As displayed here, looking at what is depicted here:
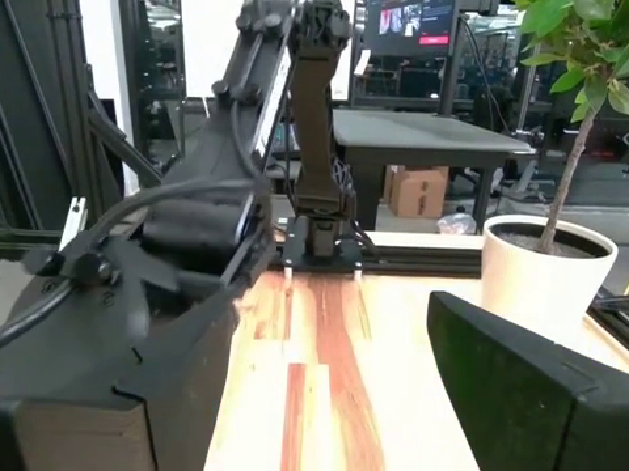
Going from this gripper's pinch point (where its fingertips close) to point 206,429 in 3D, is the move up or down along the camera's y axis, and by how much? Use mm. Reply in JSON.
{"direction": "down", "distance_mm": 20}

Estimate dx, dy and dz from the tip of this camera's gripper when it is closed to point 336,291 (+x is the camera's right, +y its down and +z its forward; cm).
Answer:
(2.4, 6.0, 49.4)

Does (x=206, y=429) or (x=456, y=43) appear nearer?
(x=206, y=429)

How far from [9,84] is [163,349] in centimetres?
278.2

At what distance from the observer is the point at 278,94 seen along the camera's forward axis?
1.005 ft

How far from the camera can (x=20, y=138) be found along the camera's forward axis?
88.95 inches

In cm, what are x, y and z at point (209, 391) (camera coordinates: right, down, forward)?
(-2.1, 3.1, 8.3)

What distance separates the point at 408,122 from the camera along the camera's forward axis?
4.173 feet

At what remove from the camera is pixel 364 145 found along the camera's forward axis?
0.963 m

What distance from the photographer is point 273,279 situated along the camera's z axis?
0.626 m

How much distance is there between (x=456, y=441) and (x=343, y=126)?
0.930 m

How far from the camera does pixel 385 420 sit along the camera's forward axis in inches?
15.44

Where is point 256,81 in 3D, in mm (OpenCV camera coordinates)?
(-41, -108, 297)

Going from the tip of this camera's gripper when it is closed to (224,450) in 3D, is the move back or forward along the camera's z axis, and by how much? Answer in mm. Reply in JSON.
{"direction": "forward", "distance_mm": 241}

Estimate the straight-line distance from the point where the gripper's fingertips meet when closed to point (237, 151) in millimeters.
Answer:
181

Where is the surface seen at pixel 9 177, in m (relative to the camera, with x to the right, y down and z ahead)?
(-1.699, -0.325, 2.274)

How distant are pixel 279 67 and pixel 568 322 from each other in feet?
1.269

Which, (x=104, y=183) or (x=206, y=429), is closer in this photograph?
(x=206, y=429)

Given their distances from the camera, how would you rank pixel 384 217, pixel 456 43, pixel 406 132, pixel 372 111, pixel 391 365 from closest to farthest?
pixel 391 365 < pixel 456 43 < pixel 406 132 < pixel 372 111 < pixel 384 217

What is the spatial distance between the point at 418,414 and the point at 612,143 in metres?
2.207

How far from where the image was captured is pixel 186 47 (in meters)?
2.746

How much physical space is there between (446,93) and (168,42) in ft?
8.462

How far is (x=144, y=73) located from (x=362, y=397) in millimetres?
3488

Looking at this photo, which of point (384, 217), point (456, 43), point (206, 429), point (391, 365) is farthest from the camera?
point (384, 217)

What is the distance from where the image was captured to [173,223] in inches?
9.35

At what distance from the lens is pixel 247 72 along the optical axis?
11.79 inches

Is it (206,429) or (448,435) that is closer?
(206,429)
